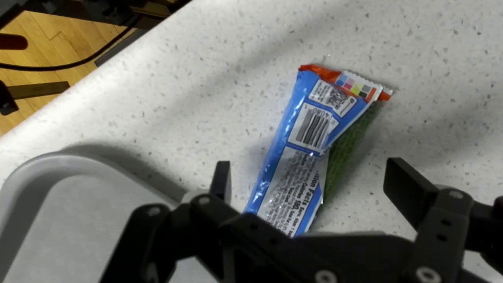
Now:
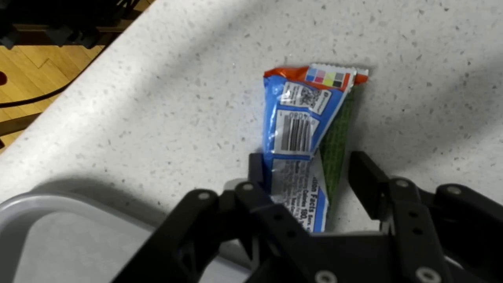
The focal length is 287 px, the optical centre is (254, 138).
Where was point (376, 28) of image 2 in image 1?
[412, 41]
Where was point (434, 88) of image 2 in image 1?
[456, 105]
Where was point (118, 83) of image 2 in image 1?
[162, 59]
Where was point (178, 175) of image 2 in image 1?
[203, 154]
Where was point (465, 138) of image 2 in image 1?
[478, 155]
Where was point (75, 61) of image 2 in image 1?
[87, 38]
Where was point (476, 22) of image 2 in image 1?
out of view
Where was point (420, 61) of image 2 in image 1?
[447, 77]
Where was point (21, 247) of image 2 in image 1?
[40, 205]
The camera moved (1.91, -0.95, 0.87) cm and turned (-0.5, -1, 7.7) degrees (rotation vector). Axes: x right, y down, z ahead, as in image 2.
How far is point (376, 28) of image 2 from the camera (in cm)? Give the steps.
Same point in image 1: (412, 41)
Lens distortion: small
Corrected for the turn = (412, 41) rotated by (0.5, 1, -7.7) degrees = (404, 16)
Shift in x = 404 - 376 = 28 px
Pixels from centre = 404 - 254 = 150 px
Depth = (focal length * move right - pixels from centre * move ahead) / shift = (287 * 1.91 - 150 * 0.87) / 28 = (548.17 - 130.5) / 28 = 417.67 / 28 = 14.9 cm
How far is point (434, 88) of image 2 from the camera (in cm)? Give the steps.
Same point in image 1: (456, 105)
Lens distortion: small
Corrected for the turn = (456, 105) rotated by (0.5, 1, -7.7) degrees = (457, 75)
Shift in x = 457 - 434 = 23 px
Pixels from centre = 457 - 254 = 203 px
Depth = (focal length * move right - pixels from centre * move ahead) / shift = (287 * 1.91 - 203 * 0.87) / 23 = (548.17 - 176.61) / 23 = 371.56 / 23 = 16.2 cm
